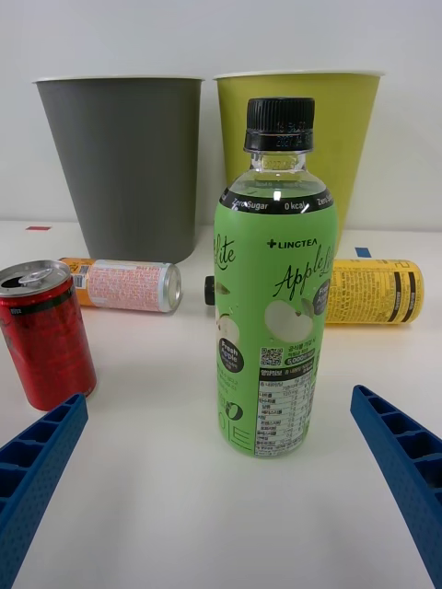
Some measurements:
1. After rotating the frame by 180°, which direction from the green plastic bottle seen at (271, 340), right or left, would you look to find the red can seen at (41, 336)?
right
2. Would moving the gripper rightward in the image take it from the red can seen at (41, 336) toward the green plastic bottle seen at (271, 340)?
yes
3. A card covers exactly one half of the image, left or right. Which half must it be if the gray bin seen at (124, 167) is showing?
right
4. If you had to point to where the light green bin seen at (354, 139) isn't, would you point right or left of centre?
left
